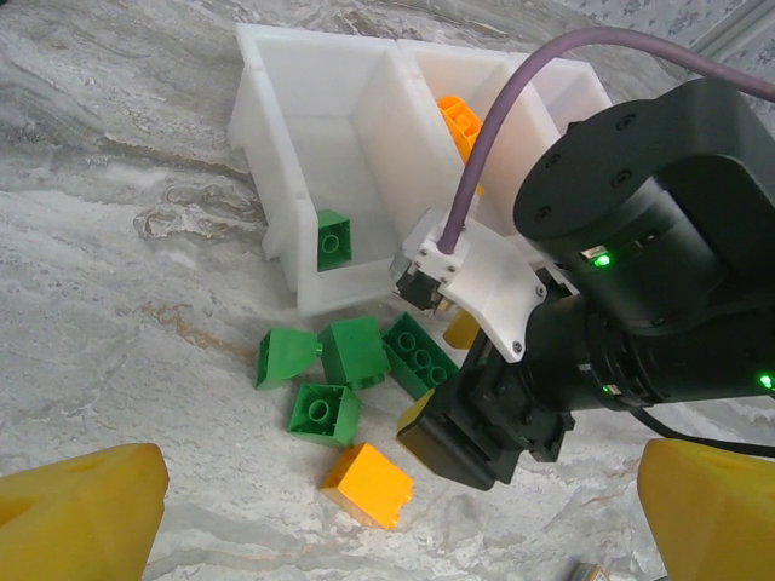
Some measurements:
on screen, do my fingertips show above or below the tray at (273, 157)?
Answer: Below.
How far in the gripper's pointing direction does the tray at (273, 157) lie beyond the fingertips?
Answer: 8.6 in.
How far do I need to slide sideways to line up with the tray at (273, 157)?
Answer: 3.0 in left.
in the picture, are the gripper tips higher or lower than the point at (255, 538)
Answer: Higher.
